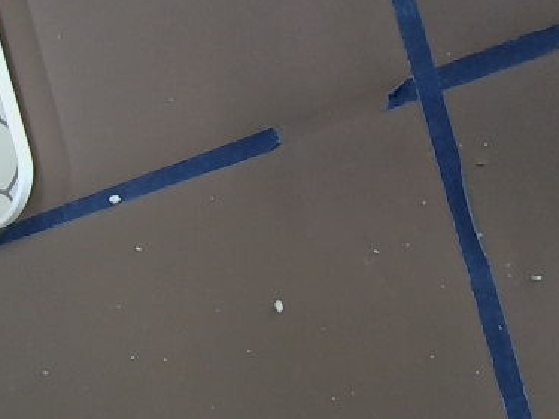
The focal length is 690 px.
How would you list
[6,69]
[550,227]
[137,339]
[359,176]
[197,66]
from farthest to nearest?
1. [6,69]
2. [137,339]
3. [197,66]
4. [359,176]
5. [550,227]

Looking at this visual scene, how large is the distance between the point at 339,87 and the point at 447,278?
9.3 centimetres

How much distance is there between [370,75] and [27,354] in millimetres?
256

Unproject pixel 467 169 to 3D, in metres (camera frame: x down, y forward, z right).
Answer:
(-0.016, 0.270, 0.075)

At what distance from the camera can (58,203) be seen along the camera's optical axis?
14.95 inches

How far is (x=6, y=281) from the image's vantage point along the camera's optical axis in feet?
1.331

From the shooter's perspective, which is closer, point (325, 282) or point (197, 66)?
point (325, 282)

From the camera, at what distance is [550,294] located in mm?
259

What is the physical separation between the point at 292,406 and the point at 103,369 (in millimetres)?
114

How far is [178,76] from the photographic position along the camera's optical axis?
0.334 meters

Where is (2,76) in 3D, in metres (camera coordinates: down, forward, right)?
(-0.073, 0.388, -0.153)

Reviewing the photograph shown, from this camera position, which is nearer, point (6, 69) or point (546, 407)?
point (546, 407)

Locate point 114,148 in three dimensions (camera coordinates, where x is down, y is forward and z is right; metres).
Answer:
(-0.031, 0.358, -0.084)

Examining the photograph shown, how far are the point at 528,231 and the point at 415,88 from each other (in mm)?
73

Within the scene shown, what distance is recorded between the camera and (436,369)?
0.284 meters

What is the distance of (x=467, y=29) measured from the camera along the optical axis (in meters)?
0.265

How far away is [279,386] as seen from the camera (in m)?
0.323

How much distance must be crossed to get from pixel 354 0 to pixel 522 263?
5.03 inches

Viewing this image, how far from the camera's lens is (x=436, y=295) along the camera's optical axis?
0.281 m

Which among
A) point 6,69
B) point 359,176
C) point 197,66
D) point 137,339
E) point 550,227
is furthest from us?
point 6,69

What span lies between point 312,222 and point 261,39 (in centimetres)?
8.6

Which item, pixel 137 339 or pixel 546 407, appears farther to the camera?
pixel 137 339

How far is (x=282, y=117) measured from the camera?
0.309m
